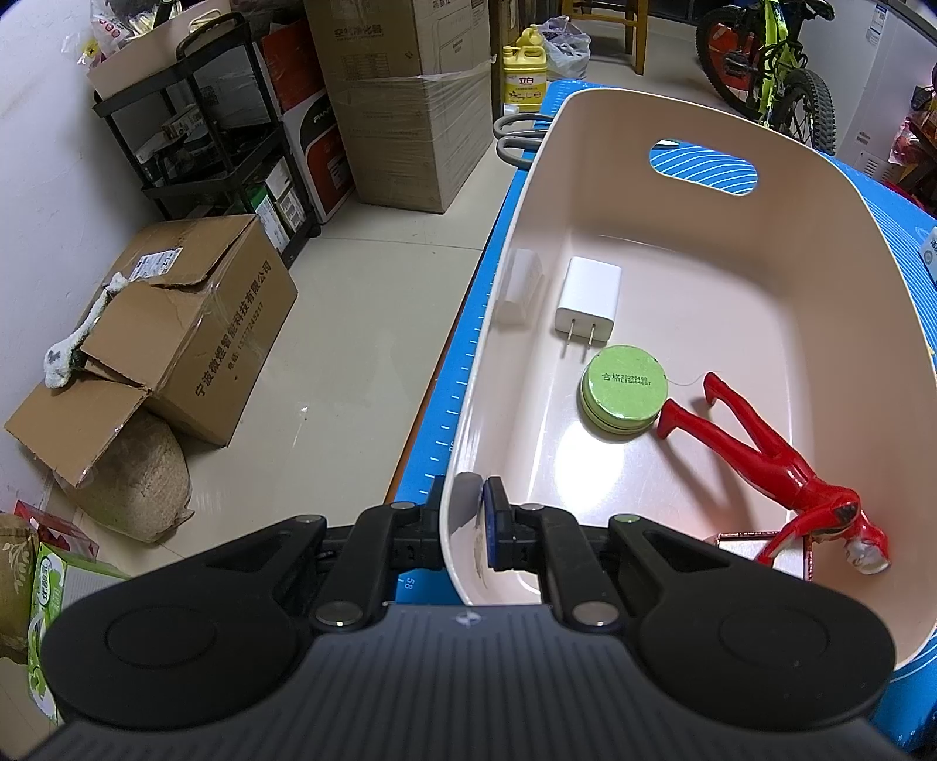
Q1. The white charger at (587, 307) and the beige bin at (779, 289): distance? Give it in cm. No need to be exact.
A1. 17 cm.

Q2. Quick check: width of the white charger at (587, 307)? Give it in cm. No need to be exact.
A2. 3 cm.

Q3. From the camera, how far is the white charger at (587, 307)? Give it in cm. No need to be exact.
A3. 25 cm.

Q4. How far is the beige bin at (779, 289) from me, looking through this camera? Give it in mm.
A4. 266 mm.

